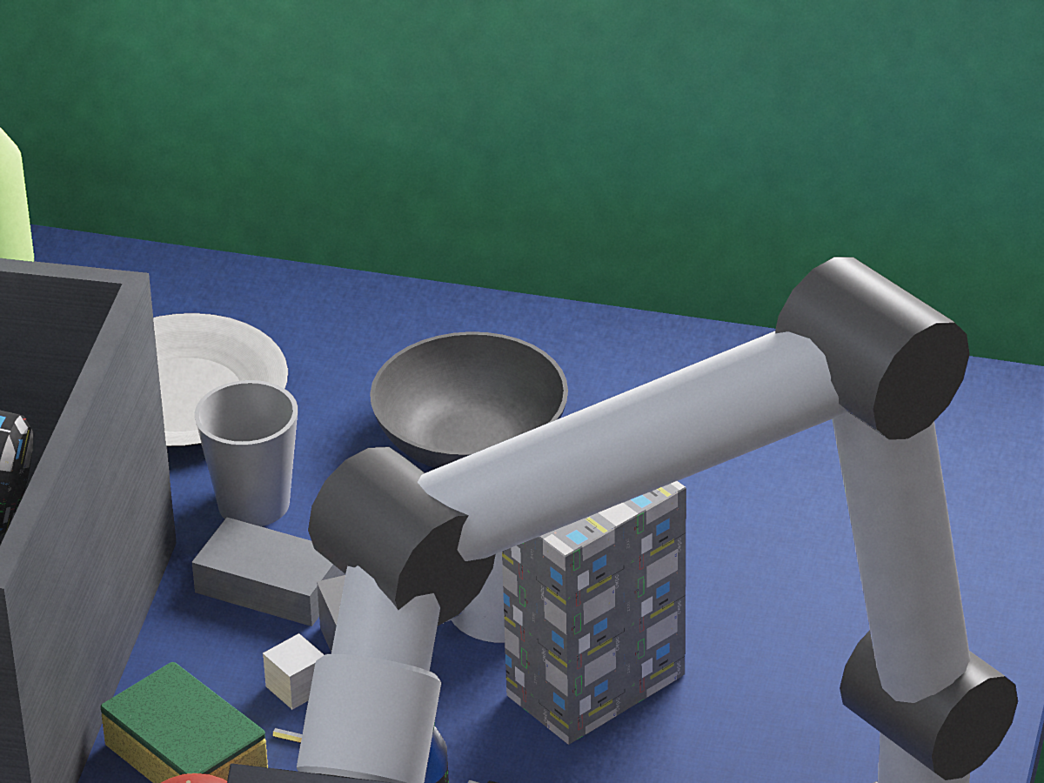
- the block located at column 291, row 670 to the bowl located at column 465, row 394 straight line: 0.32 m
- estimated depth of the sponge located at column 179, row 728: 2.31 m
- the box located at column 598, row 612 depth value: 2.29 m
